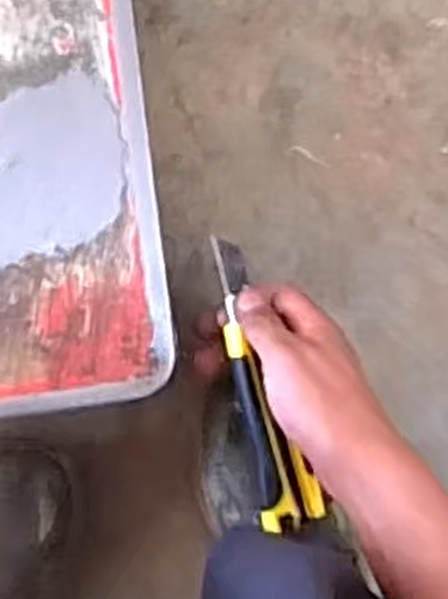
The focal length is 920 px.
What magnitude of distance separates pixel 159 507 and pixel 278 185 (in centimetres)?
23.7

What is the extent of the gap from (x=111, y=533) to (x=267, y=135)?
29.6cm

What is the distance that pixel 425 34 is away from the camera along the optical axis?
661mm

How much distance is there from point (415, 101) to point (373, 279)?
133mm

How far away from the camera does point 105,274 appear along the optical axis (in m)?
0.555

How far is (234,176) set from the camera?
65.0 cm

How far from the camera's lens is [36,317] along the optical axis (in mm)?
553

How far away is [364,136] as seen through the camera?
0.657 m

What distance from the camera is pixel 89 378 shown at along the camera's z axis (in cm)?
55.4

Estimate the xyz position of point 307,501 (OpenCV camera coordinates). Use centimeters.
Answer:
(4.9, 11.8, 56.3)

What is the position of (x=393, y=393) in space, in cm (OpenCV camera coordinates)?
(11.9, 6.4, 65.7)

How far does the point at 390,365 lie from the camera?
2.156 ft

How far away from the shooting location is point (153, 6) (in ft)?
2.117

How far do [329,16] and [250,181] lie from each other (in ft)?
0.447

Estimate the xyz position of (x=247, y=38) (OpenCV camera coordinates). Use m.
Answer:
(0.017, -0.190, 0.655)

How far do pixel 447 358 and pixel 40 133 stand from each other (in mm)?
319

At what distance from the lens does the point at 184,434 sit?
0.645m
